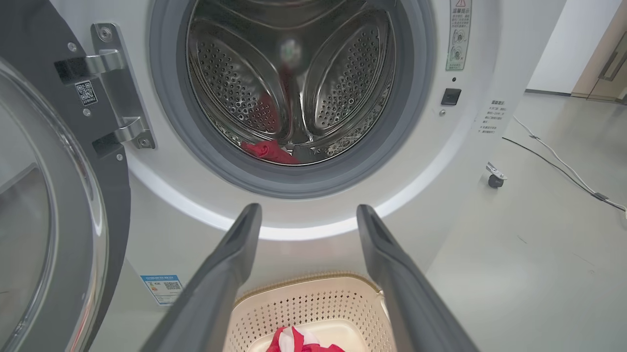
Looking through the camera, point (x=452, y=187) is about four hundred millimetres away.
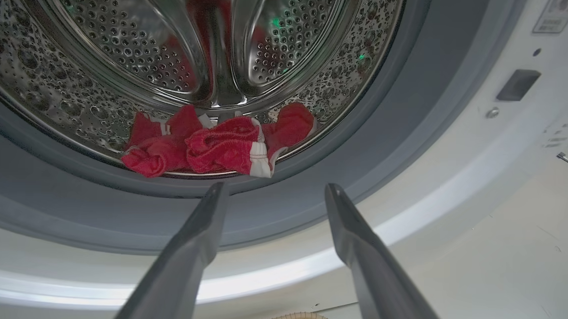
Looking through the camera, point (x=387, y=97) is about one hundred sixty-seven millimetres away.
